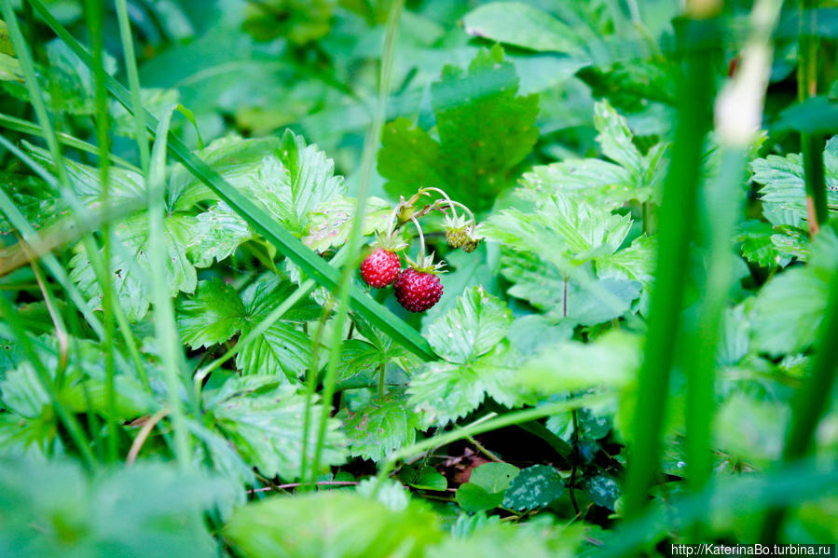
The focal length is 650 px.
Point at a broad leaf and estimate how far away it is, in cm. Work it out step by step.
Position in the image: (271, 425)
Opposite edges: (216, 393), (340, 464)
Apparent size = sqrt((340 - 216)^2 + (464 - 393)^2) = 143 px
True size: about 2.8 cm
Distance from the camera = focal length * true size / apparent size = 650 * 2.8 / 143 = 12.7 cm
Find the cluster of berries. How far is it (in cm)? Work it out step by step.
Position in the image: (424, 269)
Opposite edges: (382, 288), (455, 201)
Apparent size = sqrt((455 - 382)^2 + (288 - 201)^2) = 114 px
True size: about 2.9 cm
Distance from the camera = focal length * true size / apparent size = 650 * 2.9 / 114 = 16.5 cm
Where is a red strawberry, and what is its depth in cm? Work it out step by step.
Position in the image: (418, 290)
Opposite edges: (393, 285), (441, 294)
Apparent size = sqrt((441 - 393)^2 + (294 - 285)^2) = 49 px
True size: about 1.2 cm
Distance from the camera = focal length * true size / apparent size = 650 * 1.2 / 49 = 15.9 cm
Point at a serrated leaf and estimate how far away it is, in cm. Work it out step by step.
Position in the image: (263, 180)
Opposite edges: (171, 180), (341, 180)
Apparent size = 341 - 171 = 170 px
True size: about 4.7 cm
Distance from the camera = focal length * true size / apparent size = 650 * 4.7 / 170 = 18.0 cm
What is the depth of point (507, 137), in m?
0.215
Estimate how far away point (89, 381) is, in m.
0.124
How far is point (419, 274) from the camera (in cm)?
16.5
